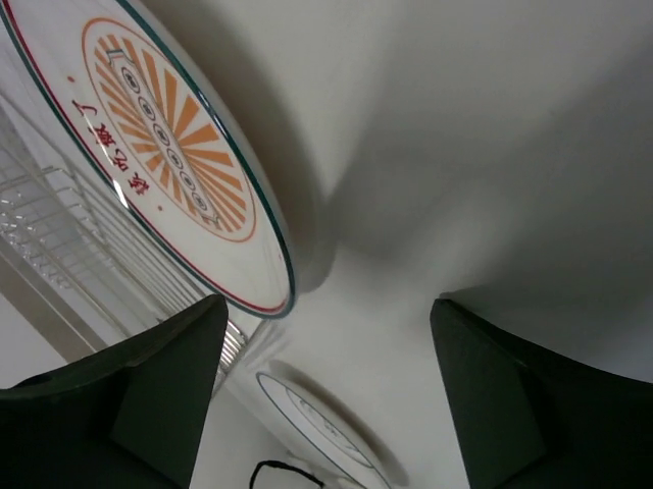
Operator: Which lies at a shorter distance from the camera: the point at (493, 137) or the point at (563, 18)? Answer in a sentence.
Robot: Of the point at (563, 18) and the point at (493, 137), the one nearer the lens is the point at (563, 18).
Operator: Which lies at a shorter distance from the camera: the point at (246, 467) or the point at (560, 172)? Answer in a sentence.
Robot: Of the point at (560, 172) and the point at (246, 467), the one nearer the lens is the point at (560, 172).
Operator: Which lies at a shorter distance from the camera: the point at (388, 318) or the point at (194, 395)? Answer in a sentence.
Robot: Of the point at (194, 395) and the point at (388, 318), the one nearer the lens is the point at (194, 395).
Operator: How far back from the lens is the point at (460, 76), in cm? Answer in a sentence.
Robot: The distance from the camera to the point at (460, 76) is 8.9 cm.
